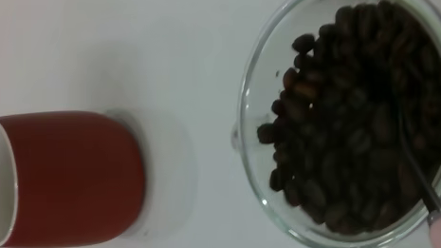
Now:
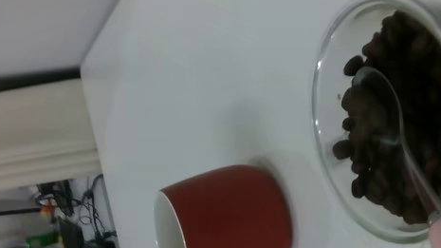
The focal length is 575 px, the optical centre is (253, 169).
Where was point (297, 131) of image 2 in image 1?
[179, 94]
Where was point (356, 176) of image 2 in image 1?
[275, 166]
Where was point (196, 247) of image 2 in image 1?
[31, 197]
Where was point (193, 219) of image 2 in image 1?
[34, 164]
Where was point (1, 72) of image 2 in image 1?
out of view
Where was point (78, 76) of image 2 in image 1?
out of view
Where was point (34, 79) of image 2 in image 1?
out of view
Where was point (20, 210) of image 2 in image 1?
out of view
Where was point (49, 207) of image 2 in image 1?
out of view
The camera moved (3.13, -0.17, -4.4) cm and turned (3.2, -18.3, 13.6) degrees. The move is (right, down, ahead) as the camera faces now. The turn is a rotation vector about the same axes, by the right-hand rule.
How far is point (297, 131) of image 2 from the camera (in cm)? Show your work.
Same point in image 1: (179, 94)
Lens distortion: small
Without the rotation = (179, 94) rotated by (-3.2, 18.3, -13.6) degrees = (351, 124)
Disparity in x = 351 − 297 = 54 px
Pixels from centre = 351 − 253 = 98 px
Depth = (focal length × move right − pixels from centre × move ahead) ÷ disparity = (575 × 3.13 − 98 × (-4.4)) ÷ 54 = (1799.75 − (-431.2)) ÷ 54 = 2230.95 ÷ 54 = 41.3 cm
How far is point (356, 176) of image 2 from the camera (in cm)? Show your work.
Same point in image 1: (275, 166)
Lens distortion: small
Without the rotation = (275, 166) rotated by (-3.2, 18.3, -13.6) degrees = (469, 171)
Disparity in x = 469 − 356 = 113 px
Pixels from centre = 469 − 253 = 216 px
Depth = (focal length × move right − pixels from centre × move ahead) ÷ disparity = (575 × 3.13 − 216 × (-4.4)) ÷ 113 = (1799.75 − (-950.4)) ÷ 113 = 2750.15 ÷ 113 = 24.3 cm
